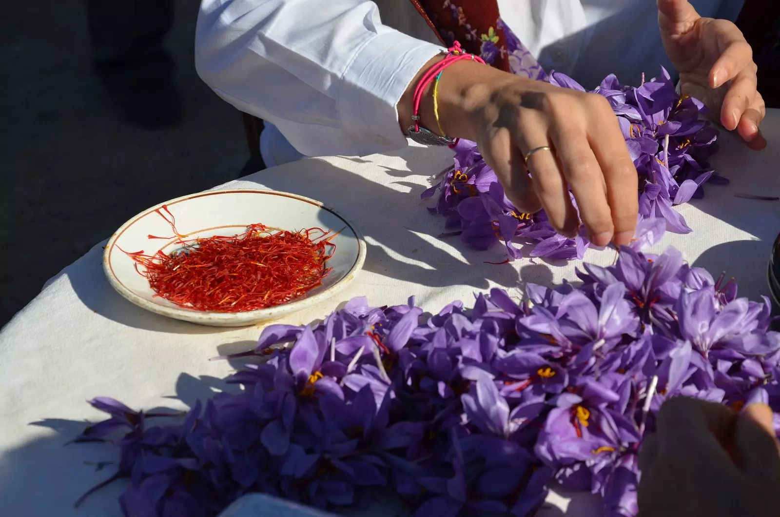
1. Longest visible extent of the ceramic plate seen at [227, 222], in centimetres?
15.9 cm
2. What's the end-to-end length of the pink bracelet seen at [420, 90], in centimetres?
6.9 cm
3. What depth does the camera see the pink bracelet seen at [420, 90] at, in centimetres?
61.2 cm
